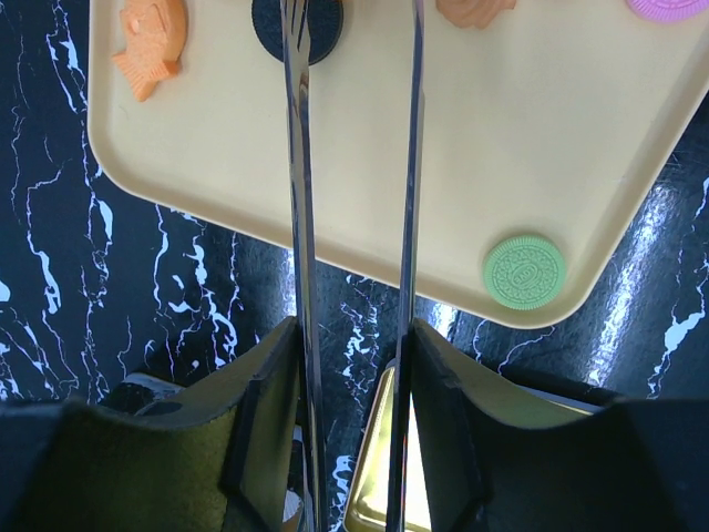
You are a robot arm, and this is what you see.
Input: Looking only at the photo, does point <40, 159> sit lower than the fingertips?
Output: No.
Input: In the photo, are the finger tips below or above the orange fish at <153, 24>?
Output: In the photo, the finger tips are below the orange fish at <153, 24>.
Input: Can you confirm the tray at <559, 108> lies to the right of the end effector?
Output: Yes.
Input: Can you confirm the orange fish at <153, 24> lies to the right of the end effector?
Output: No.
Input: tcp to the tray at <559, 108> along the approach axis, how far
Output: 12.0 centimeters ahead.
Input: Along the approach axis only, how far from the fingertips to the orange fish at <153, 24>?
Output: Close to 16.0 centimeters.
